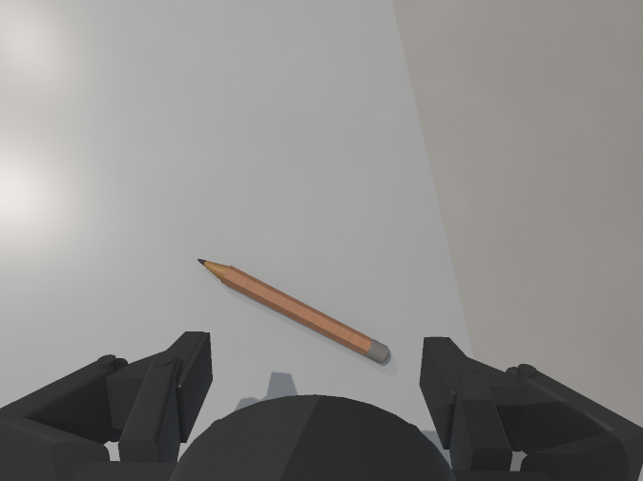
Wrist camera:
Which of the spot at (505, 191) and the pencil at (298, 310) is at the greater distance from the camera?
spot at (505, 191)
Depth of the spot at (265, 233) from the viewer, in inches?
8.4
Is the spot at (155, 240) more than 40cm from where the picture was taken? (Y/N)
N
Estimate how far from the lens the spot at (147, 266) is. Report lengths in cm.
19.6
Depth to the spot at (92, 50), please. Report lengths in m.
0.208
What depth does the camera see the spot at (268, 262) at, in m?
0.210
